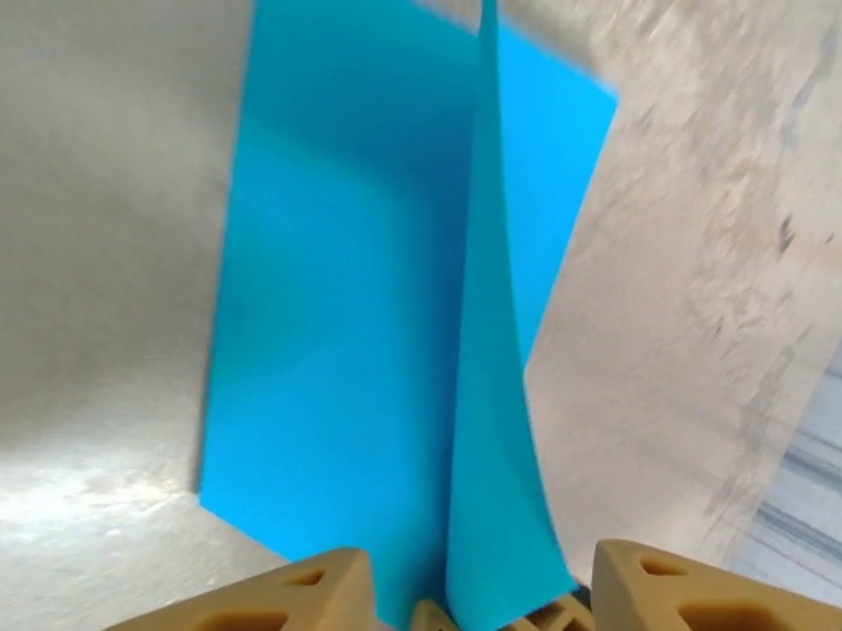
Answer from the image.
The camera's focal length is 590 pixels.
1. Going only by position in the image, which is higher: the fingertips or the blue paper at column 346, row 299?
the blue paper at column 346, row 299
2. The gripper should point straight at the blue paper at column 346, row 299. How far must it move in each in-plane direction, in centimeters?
left 2.8, then up 2.8
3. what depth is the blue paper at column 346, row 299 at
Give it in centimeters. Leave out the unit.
12.3
